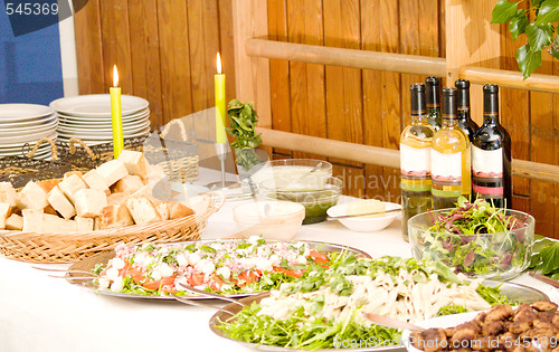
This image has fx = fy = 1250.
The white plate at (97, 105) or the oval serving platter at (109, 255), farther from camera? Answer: The white plate.
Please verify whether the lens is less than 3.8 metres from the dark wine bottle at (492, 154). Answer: Yes.
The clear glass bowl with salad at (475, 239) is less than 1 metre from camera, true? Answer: No.
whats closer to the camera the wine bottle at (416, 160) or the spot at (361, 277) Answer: The spot at (361, 277).
